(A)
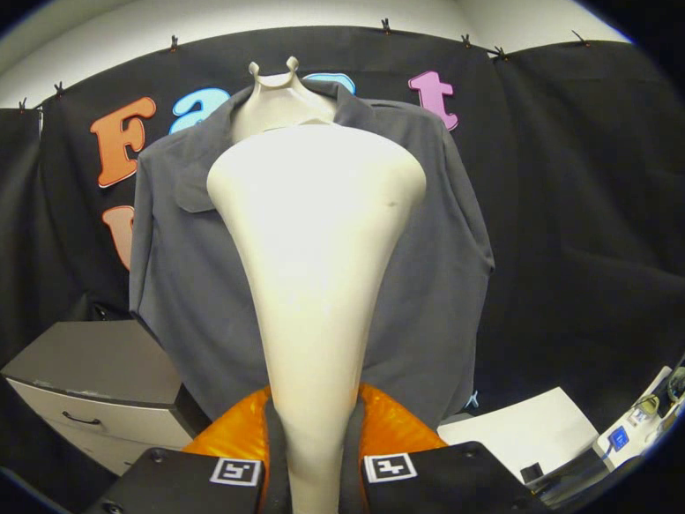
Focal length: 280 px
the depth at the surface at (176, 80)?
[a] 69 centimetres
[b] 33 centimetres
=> a
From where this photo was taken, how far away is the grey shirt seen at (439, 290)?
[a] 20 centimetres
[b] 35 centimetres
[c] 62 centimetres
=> b
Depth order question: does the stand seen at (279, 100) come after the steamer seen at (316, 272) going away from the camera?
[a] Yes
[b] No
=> a
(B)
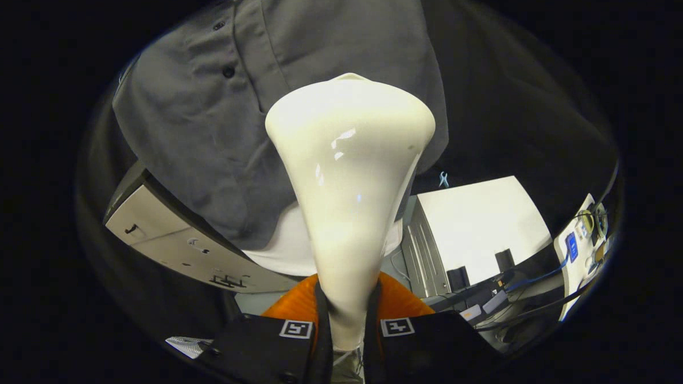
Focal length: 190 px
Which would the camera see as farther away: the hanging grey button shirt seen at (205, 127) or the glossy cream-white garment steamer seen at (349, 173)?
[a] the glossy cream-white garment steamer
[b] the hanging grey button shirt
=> b
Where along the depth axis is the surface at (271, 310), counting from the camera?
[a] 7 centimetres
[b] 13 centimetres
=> a
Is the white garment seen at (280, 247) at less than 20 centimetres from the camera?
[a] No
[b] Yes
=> a
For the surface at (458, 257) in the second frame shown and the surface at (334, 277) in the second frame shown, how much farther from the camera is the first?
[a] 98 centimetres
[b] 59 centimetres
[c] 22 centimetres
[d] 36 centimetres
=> d
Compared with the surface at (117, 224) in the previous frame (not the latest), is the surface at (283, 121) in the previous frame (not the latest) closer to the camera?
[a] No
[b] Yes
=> b
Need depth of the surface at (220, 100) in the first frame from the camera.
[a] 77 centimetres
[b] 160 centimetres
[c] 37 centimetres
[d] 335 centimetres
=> a
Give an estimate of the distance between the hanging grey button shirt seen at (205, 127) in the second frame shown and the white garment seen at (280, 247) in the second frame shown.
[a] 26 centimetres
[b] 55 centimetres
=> a
